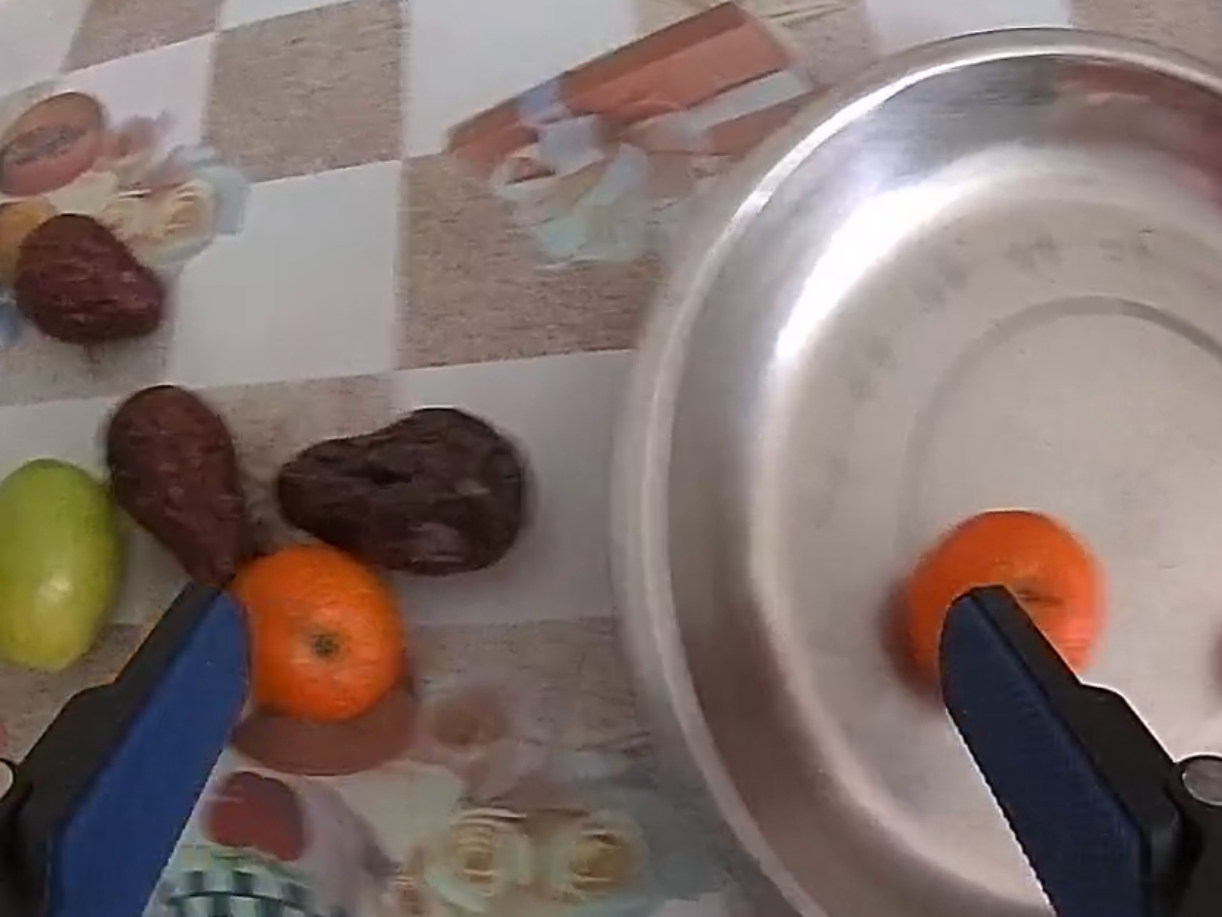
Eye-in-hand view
Question: Would a gripper starting at the left edge of the image have less or more risk of hitting the wrinkled dark-brown date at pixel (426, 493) than one at the right edge? Return JSON.
Answer: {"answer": "more"}

Question: From the middle of the image, which direction, left or right, should a sideways sweep go so that it meets the steel bowl at pixel (1062, 274) on its way to the border? Return JSON.
Answer: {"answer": "right"}

Question: Which way should the camera pan to push the wrinkled dark-brown date further from the centre of the view, right or left? Return JSON.
Answer: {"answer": "right"}

